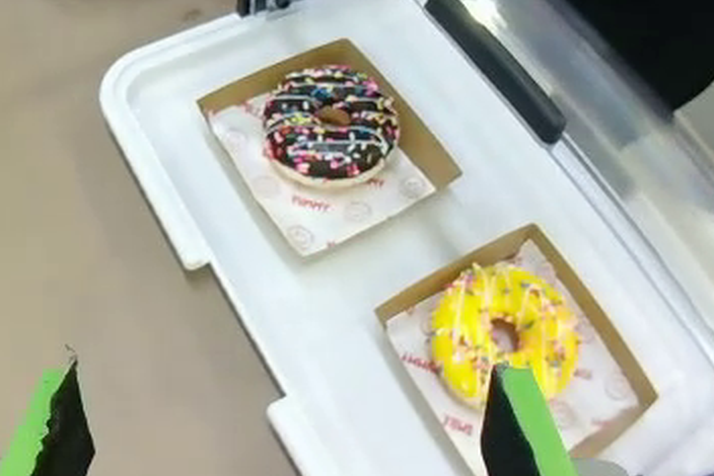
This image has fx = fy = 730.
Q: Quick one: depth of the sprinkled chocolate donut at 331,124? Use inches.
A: Its depth is about 19.2 in.
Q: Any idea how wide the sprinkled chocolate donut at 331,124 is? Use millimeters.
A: Approximately 90 mm.
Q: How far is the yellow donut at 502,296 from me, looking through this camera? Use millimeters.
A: Somewhere near 427 mm.
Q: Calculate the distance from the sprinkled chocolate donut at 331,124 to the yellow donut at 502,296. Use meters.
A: Estimated: 0.159 m.
